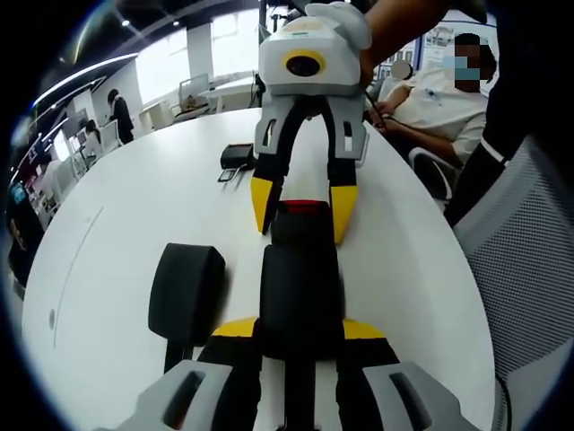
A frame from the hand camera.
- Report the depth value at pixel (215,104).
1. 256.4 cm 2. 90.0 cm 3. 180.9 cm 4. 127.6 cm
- 3
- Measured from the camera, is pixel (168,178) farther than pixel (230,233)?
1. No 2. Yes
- 2
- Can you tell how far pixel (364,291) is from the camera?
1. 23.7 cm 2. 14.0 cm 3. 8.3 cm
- 2
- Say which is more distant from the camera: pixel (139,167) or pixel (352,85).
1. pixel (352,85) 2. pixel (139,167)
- 2
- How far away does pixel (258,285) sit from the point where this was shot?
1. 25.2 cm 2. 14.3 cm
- 2
